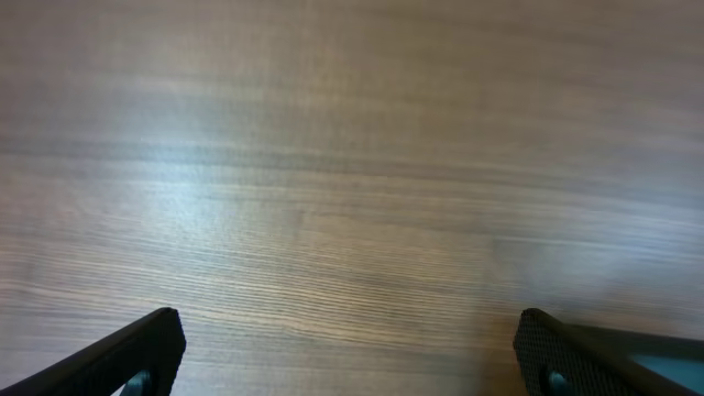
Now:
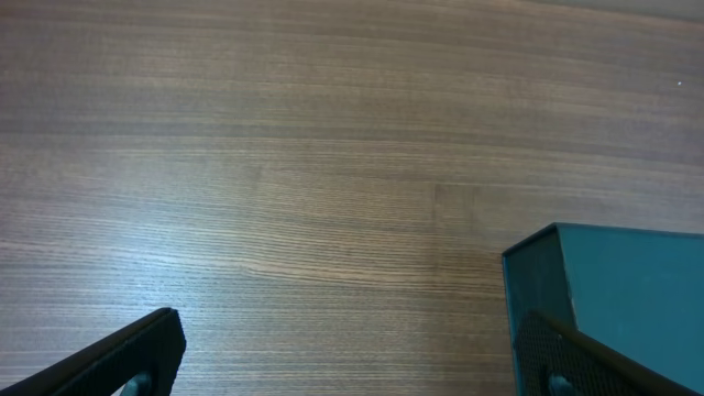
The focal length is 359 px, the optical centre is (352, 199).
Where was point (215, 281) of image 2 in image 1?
[258, 339]
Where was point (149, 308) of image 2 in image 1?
[195, 364]
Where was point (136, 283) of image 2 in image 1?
hidden
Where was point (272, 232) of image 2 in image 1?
[315, 289]
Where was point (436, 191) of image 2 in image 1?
[493, 248]
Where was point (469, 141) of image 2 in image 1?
[540, 184]
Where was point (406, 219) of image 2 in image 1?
[457, 279]
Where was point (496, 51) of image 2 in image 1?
[597, 52]
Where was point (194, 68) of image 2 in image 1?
[219, 68]
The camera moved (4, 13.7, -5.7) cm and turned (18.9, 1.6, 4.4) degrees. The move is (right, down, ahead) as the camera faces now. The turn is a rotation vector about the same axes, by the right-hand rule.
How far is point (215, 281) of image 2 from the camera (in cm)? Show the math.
Match in image 1: (258, 339)
Lens distortion: small
With the camera's turn undone = (258, 339) rotated by (-18.9, -1.6, -4.4) degrees = (243, 514)
Disparity in y = 514 - 281 = 233 px
Pixels from centre = 514 - 199 = 315 px
Depth = (focal length * move down - pixels from centre * move ahead) / disparity = (359 * 13.7 - 315 * (-5.7)) / 233 = (4918.3 - (-1795.5)) / 233 = 6713.8 / 233 = 28.8 cm
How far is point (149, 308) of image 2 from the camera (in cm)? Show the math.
Match in image 1: (195, 364)
Lens distortion: small
With the camera's turn undone = (195, 364) rotated by (-18.9, -1.6, -4.4) degrees = (161, 562)
Disparity in y = 562 - 308 = 254 px
Pixels from centre = 562 - 199 = 363 px
Depth = (focal length * move down - pixels from centre * move ahead) / disparity = (359 * 13.7 - 363 * (-5.7)) / 254 = (4918.3 - (-2069.1)) / 254 = 6987.4 / 254 = 27.5 cm
